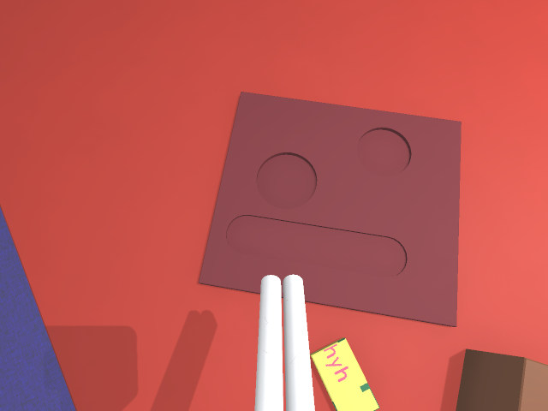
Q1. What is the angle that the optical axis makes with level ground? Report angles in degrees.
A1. 73

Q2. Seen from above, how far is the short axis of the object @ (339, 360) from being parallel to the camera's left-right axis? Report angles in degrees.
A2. 22

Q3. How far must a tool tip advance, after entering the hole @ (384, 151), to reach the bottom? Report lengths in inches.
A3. 0.2

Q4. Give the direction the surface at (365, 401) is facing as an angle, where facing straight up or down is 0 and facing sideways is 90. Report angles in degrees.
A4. 0

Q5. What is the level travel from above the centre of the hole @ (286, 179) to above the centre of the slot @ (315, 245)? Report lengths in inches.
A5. 2.5

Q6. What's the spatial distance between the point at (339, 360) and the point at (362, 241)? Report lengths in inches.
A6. 3.8

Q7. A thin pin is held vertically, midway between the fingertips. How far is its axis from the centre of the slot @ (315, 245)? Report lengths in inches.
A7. 2.3

